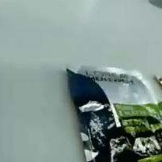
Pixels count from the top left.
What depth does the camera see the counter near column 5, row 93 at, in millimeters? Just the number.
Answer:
154
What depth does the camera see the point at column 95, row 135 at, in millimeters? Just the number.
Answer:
139
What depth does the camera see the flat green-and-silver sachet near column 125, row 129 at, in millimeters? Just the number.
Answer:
150
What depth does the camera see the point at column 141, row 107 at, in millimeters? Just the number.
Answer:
180
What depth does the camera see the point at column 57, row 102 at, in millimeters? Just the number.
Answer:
162
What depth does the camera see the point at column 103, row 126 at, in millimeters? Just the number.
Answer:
148
